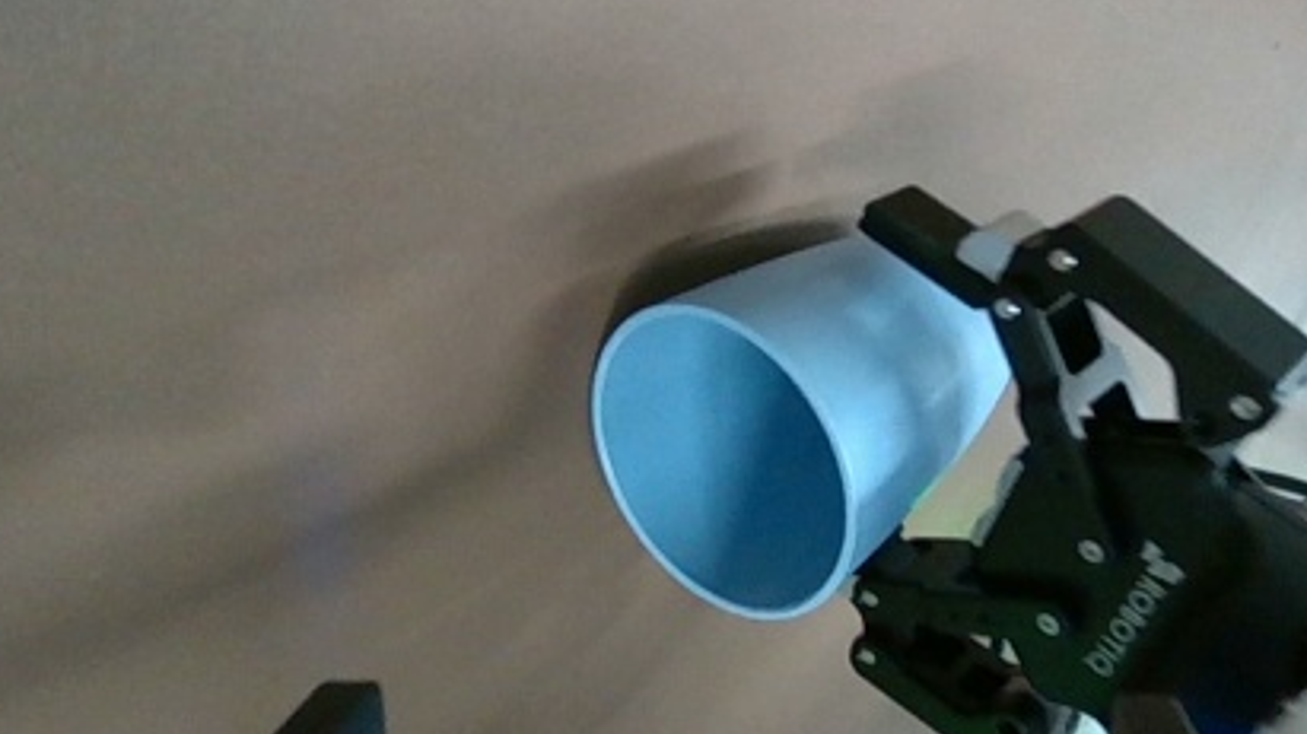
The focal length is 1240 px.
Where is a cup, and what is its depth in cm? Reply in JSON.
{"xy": [841, 338], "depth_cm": 28.0}
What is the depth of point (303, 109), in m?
0.204
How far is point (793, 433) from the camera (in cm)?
33.4
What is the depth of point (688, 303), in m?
0.275
